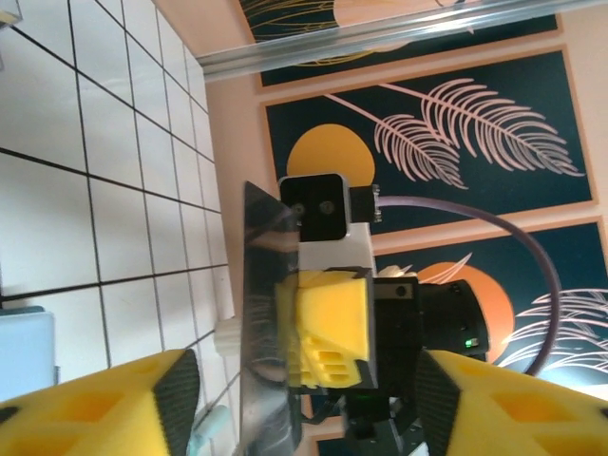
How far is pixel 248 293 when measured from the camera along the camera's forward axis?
0.100m

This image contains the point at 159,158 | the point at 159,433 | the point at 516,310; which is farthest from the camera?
the point at 516,310

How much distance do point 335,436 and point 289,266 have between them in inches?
28.99

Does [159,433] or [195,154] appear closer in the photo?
[159,433]

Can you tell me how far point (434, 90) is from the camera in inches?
30.48

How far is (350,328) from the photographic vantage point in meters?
0.150

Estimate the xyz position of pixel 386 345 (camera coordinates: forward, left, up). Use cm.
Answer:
(20.6, -4.6, -6.3)

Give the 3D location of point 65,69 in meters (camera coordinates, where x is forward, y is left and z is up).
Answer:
(0.330, 0.210, 0.142)

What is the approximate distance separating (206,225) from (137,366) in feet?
1.884

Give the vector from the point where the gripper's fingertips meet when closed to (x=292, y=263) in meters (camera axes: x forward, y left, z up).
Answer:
(0.046, 0.005, 0.022)

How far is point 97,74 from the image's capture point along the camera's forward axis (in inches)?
14.91

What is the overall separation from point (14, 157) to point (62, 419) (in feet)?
0.884

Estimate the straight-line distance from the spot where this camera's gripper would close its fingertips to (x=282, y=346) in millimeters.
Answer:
33

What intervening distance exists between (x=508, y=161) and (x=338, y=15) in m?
0.445

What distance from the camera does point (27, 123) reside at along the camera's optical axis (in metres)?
0.277

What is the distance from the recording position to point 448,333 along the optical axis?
0.867ft

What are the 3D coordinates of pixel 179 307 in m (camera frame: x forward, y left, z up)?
(0.483, 0.159, -0.099)

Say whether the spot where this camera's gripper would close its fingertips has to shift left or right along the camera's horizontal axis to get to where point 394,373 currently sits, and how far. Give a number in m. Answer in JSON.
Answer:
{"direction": "right", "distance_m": 0.048}

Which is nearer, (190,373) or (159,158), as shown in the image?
(190,373)

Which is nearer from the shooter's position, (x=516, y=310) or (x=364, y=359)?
(x=364, y=359)

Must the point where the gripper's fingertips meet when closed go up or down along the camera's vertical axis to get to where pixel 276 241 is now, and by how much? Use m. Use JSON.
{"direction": "up", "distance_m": 0.030}

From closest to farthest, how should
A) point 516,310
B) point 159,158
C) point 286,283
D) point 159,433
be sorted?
1. point 159,433
2. point 286,283
3. point 159,158
4. point 516,310

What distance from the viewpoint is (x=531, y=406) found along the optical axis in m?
0.069

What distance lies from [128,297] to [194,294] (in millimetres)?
167

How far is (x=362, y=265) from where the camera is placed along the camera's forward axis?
226mm

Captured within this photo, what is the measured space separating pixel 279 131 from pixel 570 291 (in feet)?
2.170

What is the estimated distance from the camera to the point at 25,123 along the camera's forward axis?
27.5 centimetres
